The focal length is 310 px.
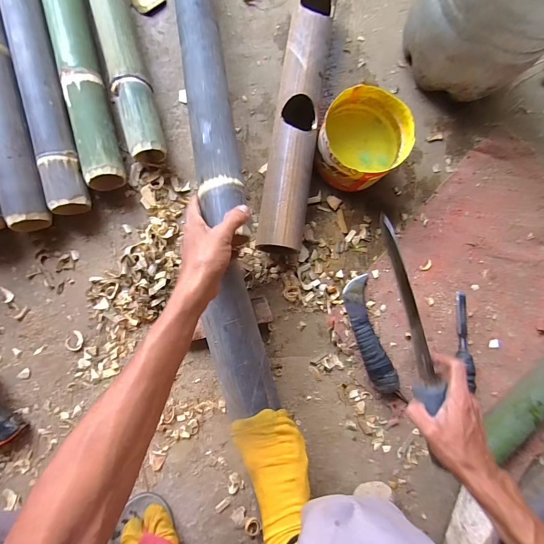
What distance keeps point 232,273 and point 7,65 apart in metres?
0.466

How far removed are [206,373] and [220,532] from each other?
0.261 metres

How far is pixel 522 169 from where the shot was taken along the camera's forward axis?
639mm

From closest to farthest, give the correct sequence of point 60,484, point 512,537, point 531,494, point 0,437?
1. point 60,484
2. point 512,537
3. point 0,437
4. point 531,494

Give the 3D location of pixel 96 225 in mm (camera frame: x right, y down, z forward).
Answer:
(-301, -79, 533)

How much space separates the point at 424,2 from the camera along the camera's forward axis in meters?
0.529

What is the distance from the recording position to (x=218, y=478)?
0.528m

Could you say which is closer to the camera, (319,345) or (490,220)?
(319,345)

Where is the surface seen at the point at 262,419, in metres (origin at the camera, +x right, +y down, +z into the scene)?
(-0.014, 0.207, 0.436)

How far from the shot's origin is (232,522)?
52.5cm

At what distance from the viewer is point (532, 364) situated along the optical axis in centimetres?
58.1

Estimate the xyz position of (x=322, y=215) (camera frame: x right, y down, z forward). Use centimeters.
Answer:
(9.6, -10.7, 59.2)

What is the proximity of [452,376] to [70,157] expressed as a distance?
0.614 meters

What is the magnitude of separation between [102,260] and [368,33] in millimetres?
669

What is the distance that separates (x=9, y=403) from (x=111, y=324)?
0.639 ft

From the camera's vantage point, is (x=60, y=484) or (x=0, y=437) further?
(x=0, y=437)

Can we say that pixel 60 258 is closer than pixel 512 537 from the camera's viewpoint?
No

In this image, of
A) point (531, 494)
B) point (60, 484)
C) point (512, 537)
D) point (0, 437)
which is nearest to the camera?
point (60, 484)

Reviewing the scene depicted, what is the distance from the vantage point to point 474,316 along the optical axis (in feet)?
1.968

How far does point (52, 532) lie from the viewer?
0.203m

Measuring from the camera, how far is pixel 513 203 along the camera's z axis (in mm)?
633

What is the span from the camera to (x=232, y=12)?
0.585 metres

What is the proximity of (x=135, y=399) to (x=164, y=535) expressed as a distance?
0.381 meters
